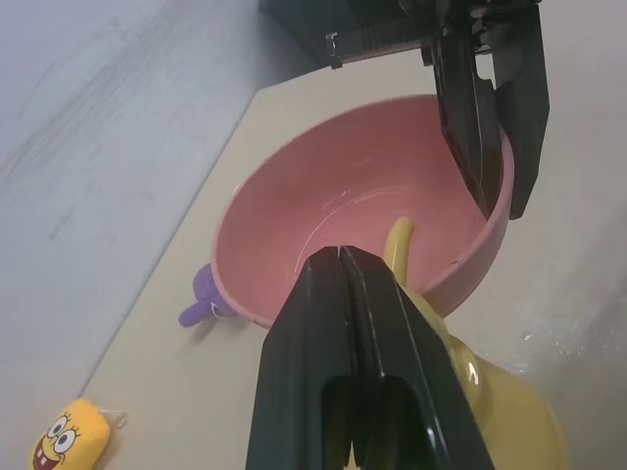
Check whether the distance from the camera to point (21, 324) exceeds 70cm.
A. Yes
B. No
B
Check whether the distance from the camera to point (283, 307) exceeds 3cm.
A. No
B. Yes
B
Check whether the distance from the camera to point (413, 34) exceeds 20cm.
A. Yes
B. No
B
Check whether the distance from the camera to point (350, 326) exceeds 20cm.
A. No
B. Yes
A
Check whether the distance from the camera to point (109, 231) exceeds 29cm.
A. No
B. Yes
B
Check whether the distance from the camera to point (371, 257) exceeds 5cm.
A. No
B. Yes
B
